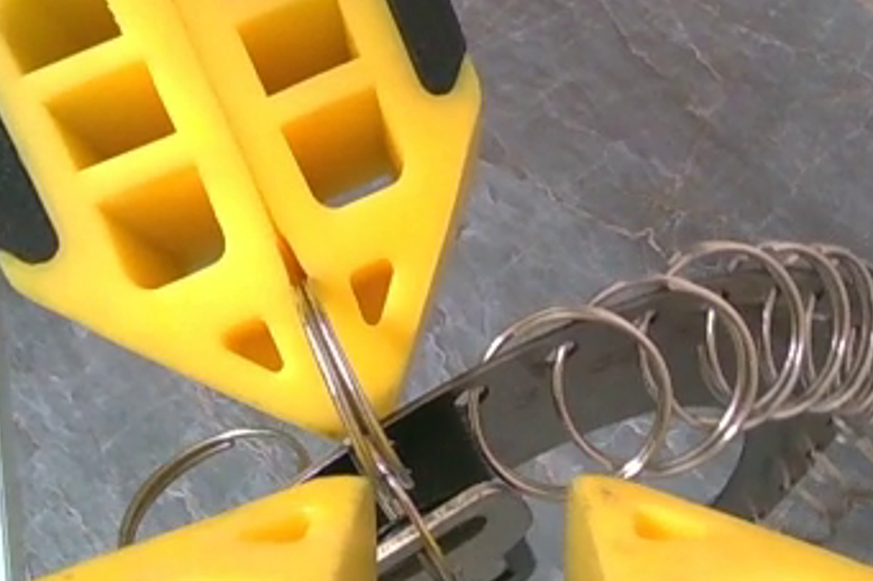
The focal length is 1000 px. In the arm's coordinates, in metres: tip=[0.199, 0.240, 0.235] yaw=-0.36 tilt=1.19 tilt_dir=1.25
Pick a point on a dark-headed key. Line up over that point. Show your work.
Dark-headed key: pixel (500, 528)
Going straight down, the gripper lands: below the picture
Error right in the picture ≈ 0.000 m
Error up in the picture ≈ 0.008 m
Picture right, in the arm's axes = (cos(yaw), sin(yaw)) = (cos(-0.36), sin(-0.36)) = (0.936, -0.352)
Picture up, in the arm's axes = (-sin(yaw), cos(yaw)) = (0.352, 0.936)
Move = error right · picture right + error up · picture up = 0.000 · (0.936, -0.352) + 0.008 · (0.352, 0.936) = (0.003, 0.007) m
Target = tip + move = (0.199, 0.240) + (0.003, 0.007) = (0.202, 0.247) m
Distance to move = √(0.003² + 0.007²) = 0.008 m
Lined up before moving (within 0.02 m)? 0.008 < 0.02, so yes
